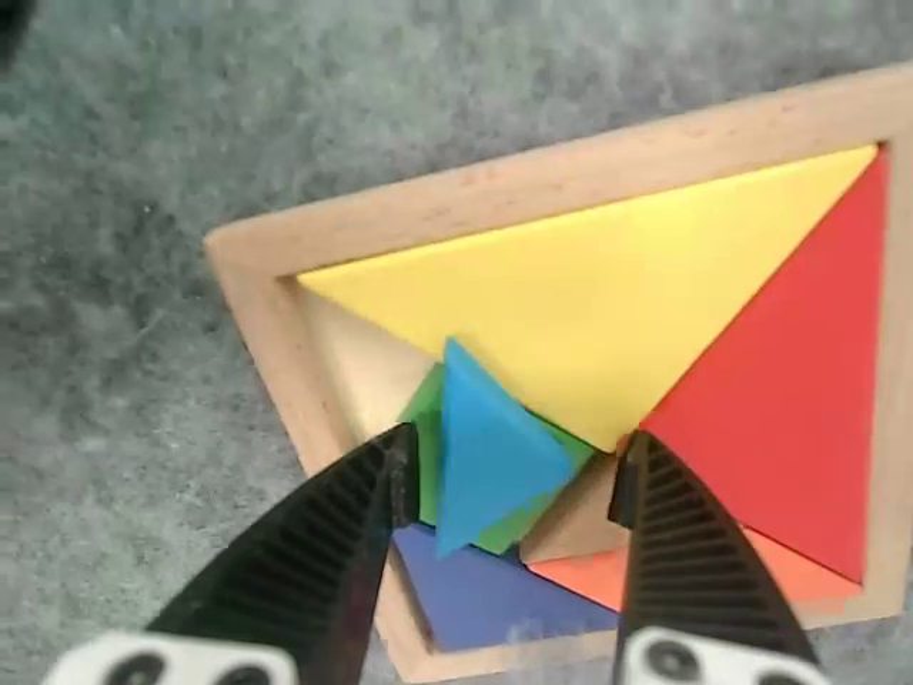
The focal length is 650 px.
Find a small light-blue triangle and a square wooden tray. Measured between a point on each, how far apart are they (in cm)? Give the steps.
Small light-blue triangle: at (482, 450), depth ~ 11.7 cm
Square wooden tray: at (430, 213), depth ~ 10.8 cm
Offset across the image ~ 4.2 cm
Depth offset = 11.7 - 10.8 = 0.9 cm
Distance = sqrt(offset across the image**2 + depth offset**2) = sqrt(4.2**2 + 0.9**2) = 4.3 cm
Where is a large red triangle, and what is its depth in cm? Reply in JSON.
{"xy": [776, 371], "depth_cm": 11.9}
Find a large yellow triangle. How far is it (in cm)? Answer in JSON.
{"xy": [599, 306], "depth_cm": 11.4}
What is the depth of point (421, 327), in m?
0.12
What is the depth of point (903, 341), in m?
0.12
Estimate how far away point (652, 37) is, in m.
0.10
